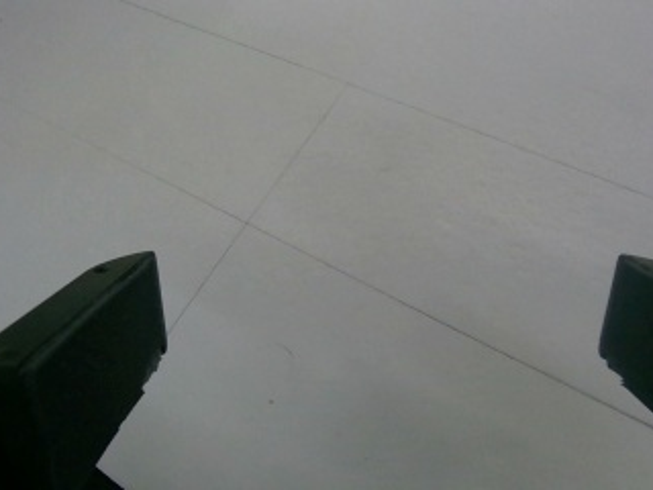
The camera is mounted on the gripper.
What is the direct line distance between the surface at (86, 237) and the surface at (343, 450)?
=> 5.8in
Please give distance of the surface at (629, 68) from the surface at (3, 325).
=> 12.6in
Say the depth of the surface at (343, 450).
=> 6.3in
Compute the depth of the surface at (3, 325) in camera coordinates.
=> 7.6in
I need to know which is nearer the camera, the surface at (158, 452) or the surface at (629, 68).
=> the surface at (158, 452)
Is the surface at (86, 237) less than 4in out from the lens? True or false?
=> false
